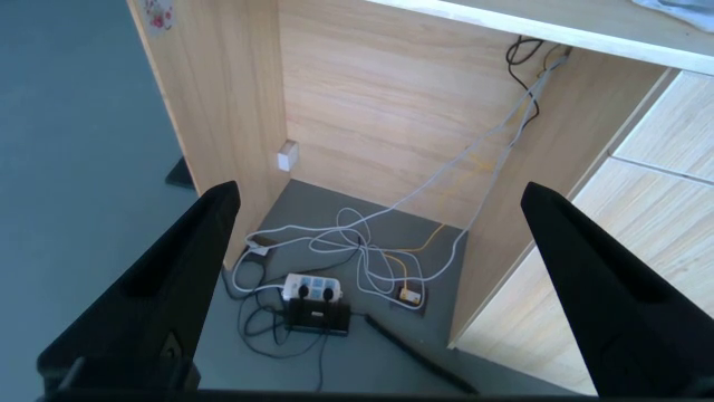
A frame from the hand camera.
Which object has the greater depth, the surface at column 364, row 151 or the surface at column 434, row 108?
Answer:
Of the surface at column 364, row 151 and the surface at column 434, row 108, the more distant from the viewpoint is the surface at column 364, row 151.
Camera-to-surface at column 321, row 181 range?
Answer:
The distance from the camera to the surface at column 321, row 181 comes out to 1447 millimeters.
Estimate, in the real 3D scene, the distance from the surface at column 539, row 310 to the surface at column 321, row 181.
Answer:
The distance from the surface at column 539, row 310 to the surface at column 321, row 181 is 879 millimeters.
Please give distance of the surface at column 434, row 108 from the surface at column 325, row 233.
Answer:
The surface at column 434, row 108 and the surface at column 325, row 233 are 570 millimeters apart.
The surface at column 32, row 294 — depth?
Answer:
The surface at column 32, row 294 has a depth from the camera of 1144 millimeters.
Estimate the camera's range to the surface at column 325, row 233.
Answer:
The depth of the surface at column 325, row 233 is 1342 millimeters.
Is the surface at column 539, row 310 at a shallower depth than the surface at column 295, row 58? True or false?
Answer:
true
Estimate the distance that separates the surface at column 364, row 151 and the surface at column 32, row 294.
Answer:
The segment joining the surface at column 364, row 151 and the surface at column 32, row 294 has a length of 1113 millimeters.
